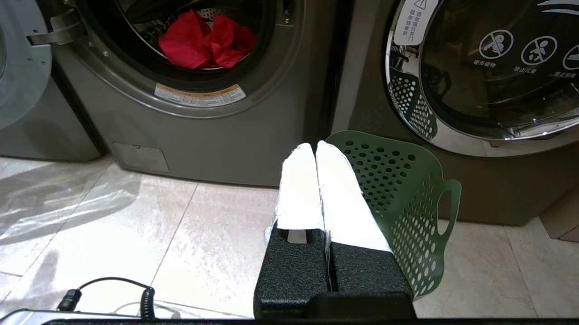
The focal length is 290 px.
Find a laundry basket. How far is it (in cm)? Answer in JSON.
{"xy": [396, 167], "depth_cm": 76.9}
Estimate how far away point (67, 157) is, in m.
1.020
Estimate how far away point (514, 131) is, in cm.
65.0
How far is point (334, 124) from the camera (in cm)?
76.5
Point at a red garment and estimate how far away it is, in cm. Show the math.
Pixel: (187, 54)
Edge pixels: (167, 57), (210, 30)
Apparent size = √((210 − 167)² + (57 − 30)²) = 51 px
True size ≈ 13.8 cm
Distance from the camera = focal length × true size ÷ apparent size = 290 × 13.8 ÷ 51 = 78.5 cm
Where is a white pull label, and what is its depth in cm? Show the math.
Pixel: (417, 19)
Edge pixels: (399, 15), (426, 26)
Apparent size = √((426 − 399)² + (26 − 15)²) = 29 px
True size ≈ 5.3 cm
Distance from the camera = focal length × true size ÷ apparent size = 290 × 5.3 ÷ 29 = 53.0 cm
